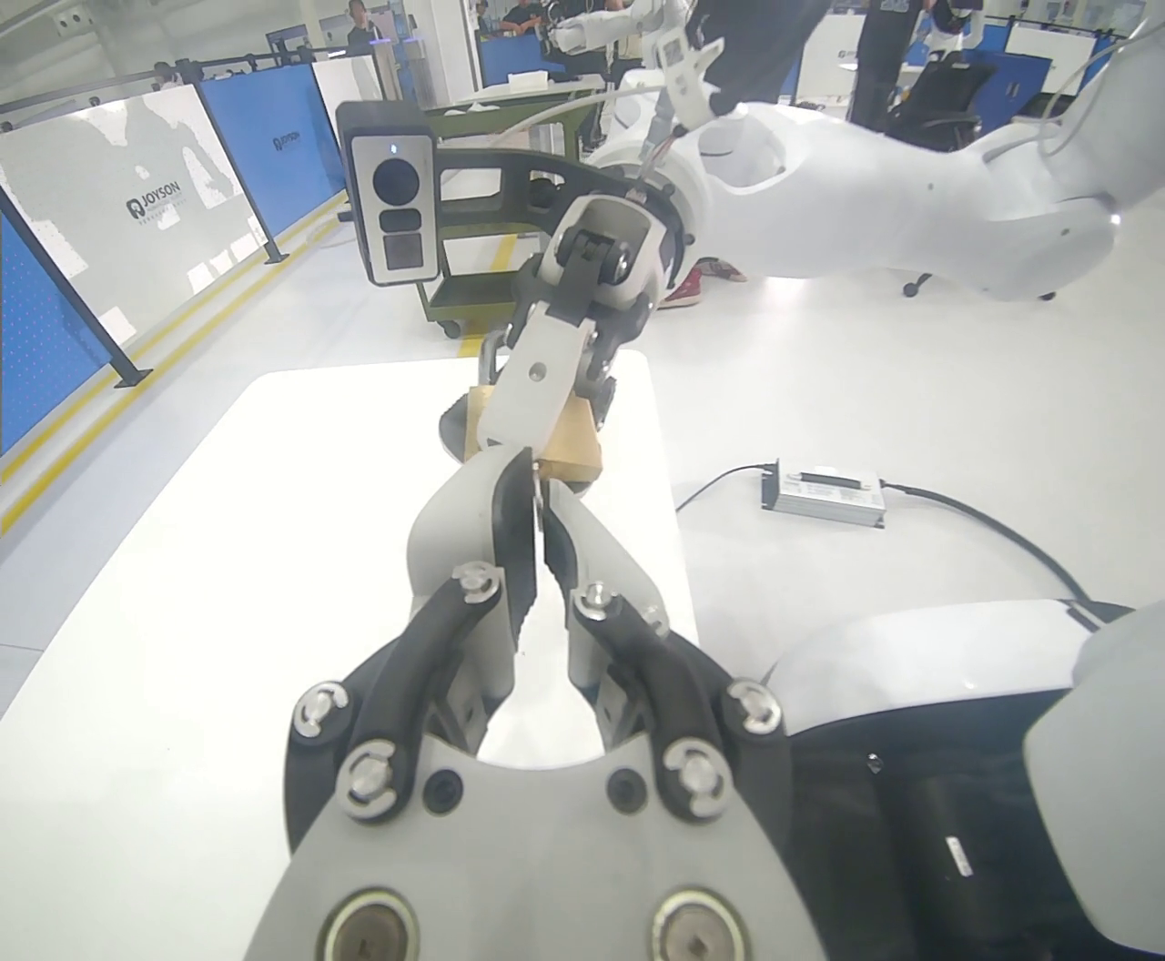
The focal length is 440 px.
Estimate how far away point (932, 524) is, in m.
1.070
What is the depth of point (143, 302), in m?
2.035
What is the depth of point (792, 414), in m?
1.426
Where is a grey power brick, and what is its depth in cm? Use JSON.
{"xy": [823, 494], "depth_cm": 106.3}
